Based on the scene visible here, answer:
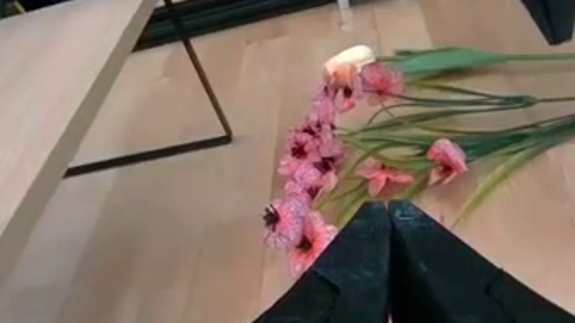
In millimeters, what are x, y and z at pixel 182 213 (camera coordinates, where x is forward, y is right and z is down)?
(409, -76, 37)

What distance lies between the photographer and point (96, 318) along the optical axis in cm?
35.6

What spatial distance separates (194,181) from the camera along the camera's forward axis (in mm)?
436

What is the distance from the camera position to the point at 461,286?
0.227ft

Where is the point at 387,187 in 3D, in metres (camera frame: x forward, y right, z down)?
(0.358, 0.065, 0.017)

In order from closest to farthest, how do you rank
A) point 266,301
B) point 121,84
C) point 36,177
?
point 36,177 → point 266,301 → point 121,84

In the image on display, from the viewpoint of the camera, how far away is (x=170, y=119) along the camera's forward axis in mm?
512

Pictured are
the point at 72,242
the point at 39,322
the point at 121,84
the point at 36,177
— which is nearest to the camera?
the point at 36,177

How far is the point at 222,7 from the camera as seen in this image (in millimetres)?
647

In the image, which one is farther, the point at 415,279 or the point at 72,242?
the point at 72,242

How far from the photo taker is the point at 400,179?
35.1 centimetres

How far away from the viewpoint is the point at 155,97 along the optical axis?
1.827 feet

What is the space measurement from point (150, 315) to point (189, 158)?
0.150 m

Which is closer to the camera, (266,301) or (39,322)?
(266,301)

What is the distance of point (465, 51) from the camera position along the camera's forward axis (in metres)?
0.436

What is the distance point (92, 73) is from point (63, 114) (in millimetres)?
36

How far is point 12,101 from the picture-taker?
28.2cm

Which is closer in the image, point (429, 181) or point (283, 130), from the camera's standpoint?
point (429, 181)

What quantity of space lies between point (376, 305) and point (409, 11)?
518 millimetres

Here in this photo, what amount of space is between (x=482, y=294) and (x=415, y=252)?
0.015m

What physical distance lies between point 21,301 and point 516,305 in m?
0.393

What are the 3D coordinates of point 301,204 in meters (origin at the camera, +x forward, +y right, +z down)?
(0.320, 0.009, 0.025)
